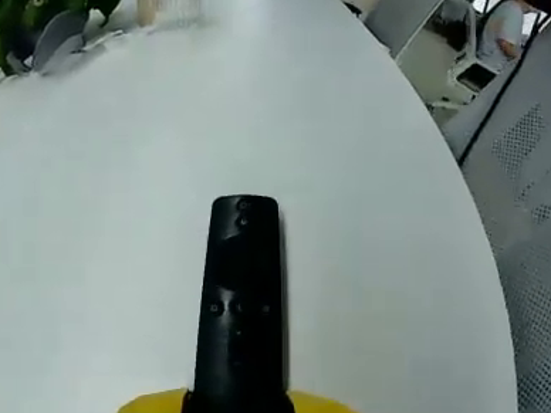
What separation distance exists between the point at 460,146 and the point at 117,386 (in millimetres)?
327

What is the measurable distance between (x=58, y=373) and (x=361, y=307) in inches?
6.48

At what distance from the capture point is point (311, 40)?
391mm

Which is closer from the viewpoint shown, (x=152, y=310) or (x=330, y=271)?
(x=152, y=310)

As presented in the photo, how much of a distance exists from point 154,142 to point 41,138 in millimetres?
130

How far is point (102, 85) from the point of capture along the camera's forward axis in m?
0.28

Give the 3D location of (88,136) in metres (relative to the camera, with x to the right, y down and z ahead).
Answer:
(-0.158, -0.066, 0.219)

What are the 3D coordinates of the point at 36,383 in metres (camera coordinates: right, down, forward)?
(-0.123, 0.089, 0.098)

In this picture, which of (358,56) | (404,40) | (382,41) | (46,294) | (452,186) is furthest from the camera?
(382,41)

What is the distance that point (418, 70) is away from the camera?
208.4cm

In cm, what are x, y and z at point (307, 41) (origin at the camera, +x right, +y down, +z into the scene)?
(5.1, -23.8, 38.5)

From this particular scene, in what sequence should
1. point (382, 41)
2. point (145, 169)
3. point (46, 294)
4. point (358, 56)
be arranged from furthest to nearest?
point (382, 41) → point (358, 56) → point (145, 169) → point (46, 294)

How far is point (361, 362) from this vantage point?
12.9 cm

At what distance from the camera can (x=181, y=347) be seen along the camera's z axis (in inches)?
4.95

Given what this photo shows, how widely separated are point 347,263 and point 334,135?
0.12 metres

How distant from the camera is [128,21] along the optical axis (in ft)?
1.42

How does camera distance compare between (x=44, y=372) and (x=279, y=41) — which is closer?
(x=44, y=372)

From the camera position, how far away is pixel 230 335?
11.0 cm

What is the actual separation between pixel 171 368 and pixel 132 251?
2.77 inches

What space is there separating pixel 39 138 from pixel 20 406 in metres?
0.24

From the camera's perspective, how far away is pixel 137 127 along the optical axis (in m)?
0.23

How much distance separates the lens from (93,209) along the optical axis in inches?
6.75
